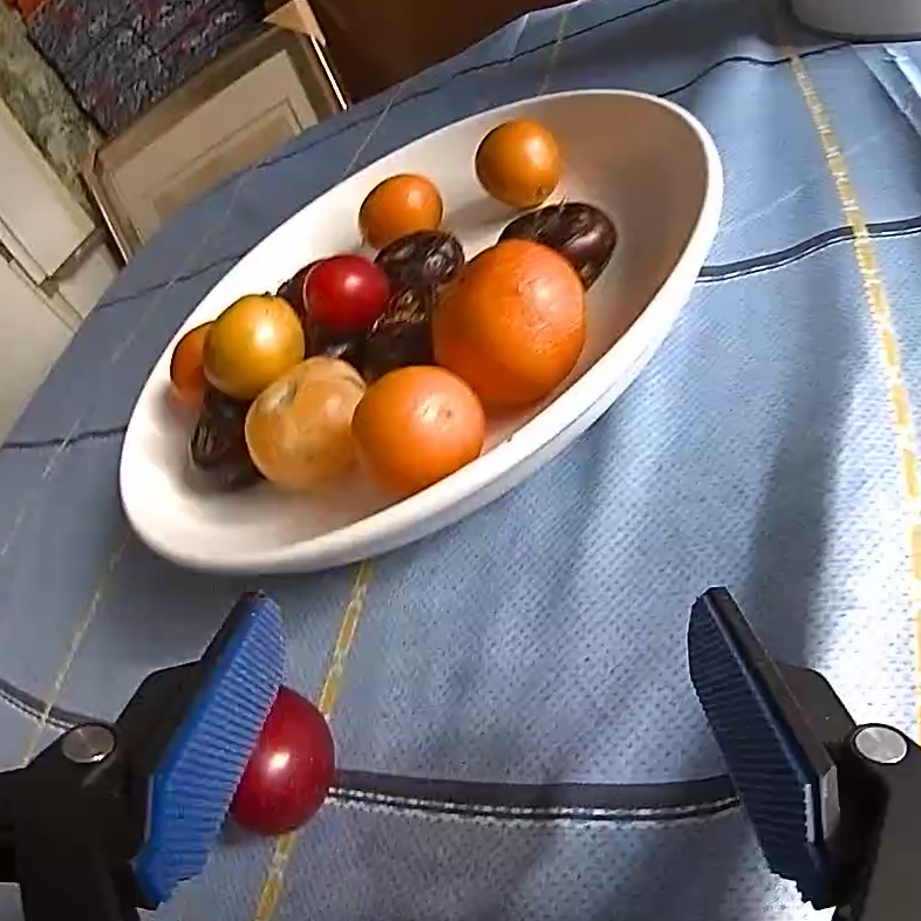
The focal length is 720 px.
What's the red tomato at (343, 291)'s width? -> 3.0 centimeters
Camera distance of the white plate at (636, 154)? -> 26.6 centimeters
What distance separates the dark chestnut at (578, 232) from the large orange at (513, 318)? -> 5.6 centimeters
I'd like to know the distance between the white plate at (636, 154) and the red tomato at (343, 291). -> 12.5 centimeters
